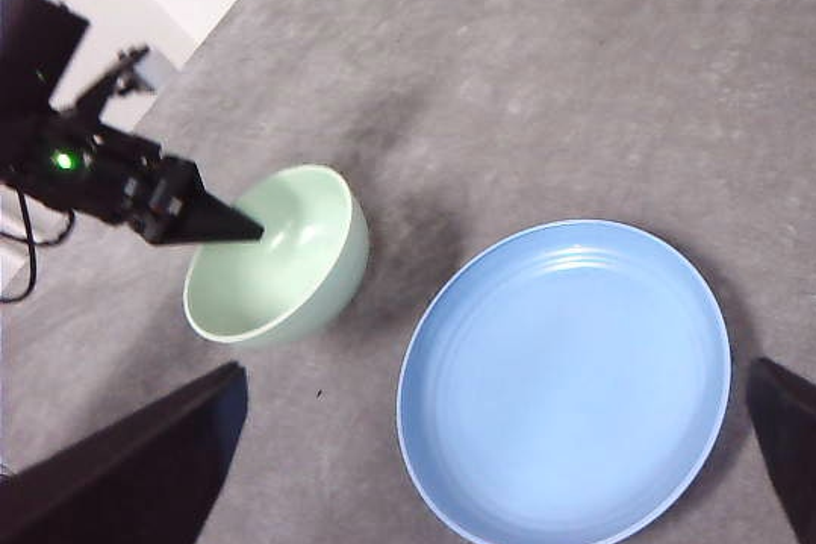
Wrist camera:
Operator: Which way should the bowl at (274,288) slide to reach the nearer side edge of the photo, right or left? Return JSON.
Robot: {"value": "left"}
Operator: In photo terms, if a rope tied to the plate at (563,390) is pulled rightwards, does the plate at (563,390) move toward the centre or away from the centre? Return JSON.
Robot: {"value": "away from the centre"}
